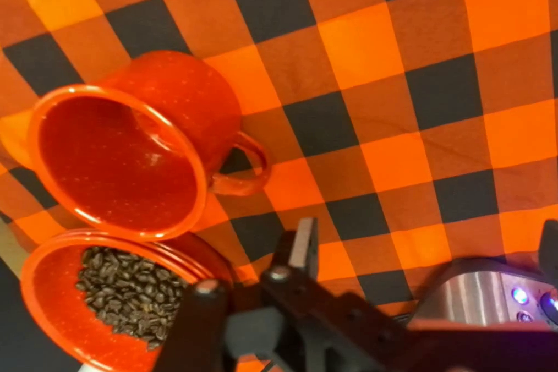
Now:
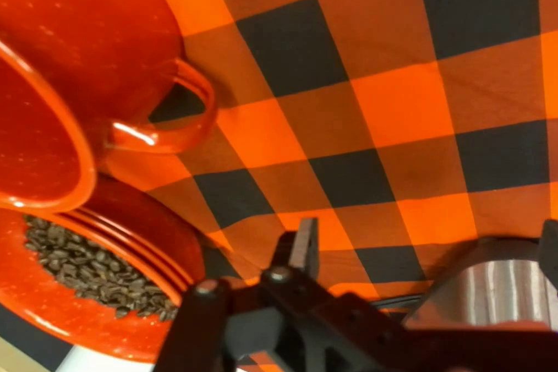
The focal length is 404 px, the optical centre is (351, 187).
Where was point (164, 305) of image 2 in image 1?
hidden
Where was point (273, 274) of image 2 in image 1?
on the gripper
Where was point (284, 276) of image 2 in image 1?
on the gripper
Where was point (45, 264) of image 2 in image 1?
[89, 303]
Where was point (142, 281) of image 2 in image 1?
hidden
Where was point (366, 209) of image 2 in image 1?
[368, 241]
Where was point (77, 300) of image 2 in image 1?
[113, 336]
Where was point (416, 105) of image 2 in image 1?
[405, 161]
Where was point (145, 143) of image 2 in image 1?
[232, 186]
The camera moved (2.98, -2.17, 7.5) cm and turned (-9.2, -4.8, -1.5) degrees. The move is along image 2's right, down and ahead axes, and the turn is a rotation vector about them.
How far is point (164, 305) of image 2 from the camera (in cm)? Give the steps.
Same point in image 1: hidden, so can't triangulate
Depth by eye ≈ 28.9 cm
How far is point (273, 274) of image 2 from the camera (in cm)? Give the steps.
Same point in image 1: it moves with the camera, so can't triangulate
Depth by eye ≈ 11.4 cm
